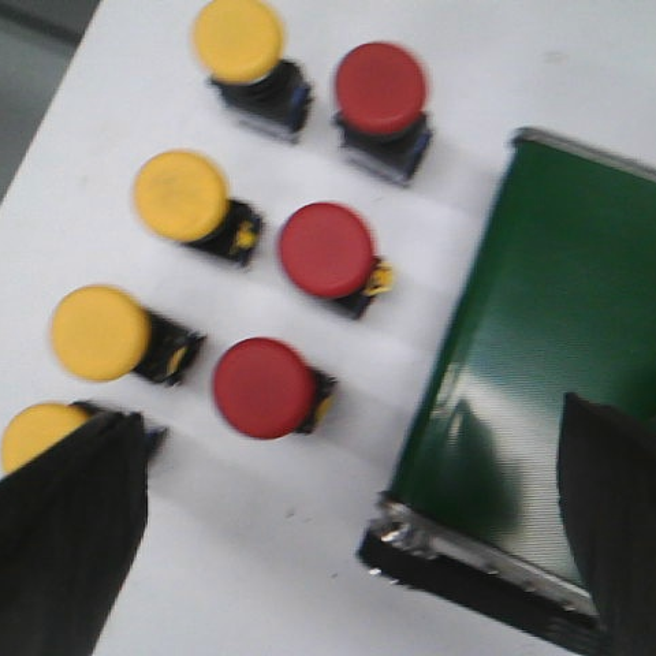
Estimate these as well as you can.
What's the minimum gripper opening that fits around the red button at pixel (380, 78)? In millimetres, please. Approximately 35 mm.
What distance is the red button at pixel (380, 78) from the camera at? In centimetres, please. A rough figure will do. Estimated at 26 cm.
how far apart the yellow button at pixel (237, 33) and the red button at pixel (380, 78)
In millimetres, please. It's about 61 mm.
